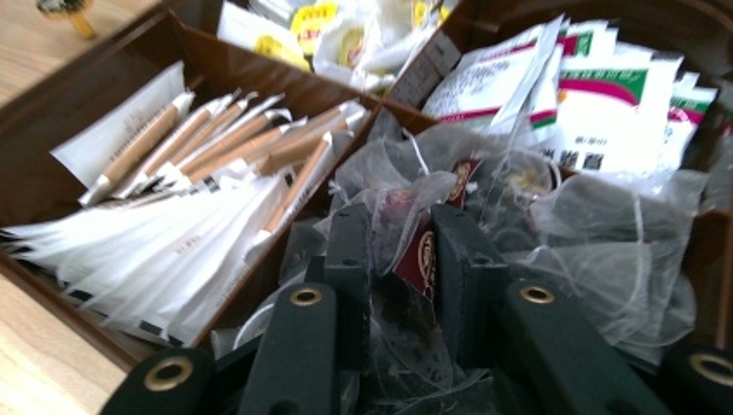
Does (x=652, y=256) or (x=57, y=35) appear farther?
(x=57, y=35)

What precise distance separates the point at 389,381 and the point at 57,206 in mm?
172

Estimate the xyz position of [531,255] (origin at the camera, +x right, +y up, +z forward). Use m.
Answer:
(0.055, -0.016, 0.125)

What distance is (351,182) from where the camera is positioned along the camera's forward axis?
131 mm

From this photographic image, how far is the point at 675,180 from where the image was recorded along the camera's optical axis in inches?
4.93

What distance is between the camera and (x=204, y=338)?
112 millimetres

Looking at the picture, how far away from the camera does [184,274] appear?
0.125m

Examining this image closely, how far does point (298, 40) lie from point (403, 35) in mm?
56

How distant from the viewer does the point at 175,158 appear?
167mm

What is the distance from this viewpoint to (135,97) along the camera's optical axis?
170mm

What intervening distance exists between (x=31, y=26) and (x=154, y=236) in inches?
11.20

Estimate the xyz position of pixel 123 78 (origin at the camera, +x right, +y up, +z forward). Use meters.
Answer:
(-0.116, 0.062, 0.179)

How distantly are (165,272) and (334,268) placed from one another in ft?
0.264

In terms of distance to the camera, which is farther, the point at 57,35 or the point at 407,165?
the point at 57,35

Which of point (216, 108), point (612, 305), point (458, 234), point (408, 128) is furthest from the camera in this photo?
point (216, 108)

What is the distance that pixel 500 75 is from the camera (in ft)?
0.585

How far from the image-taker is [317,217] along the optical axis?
0.453 feet

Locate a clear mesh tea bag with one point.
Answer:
[407,215]
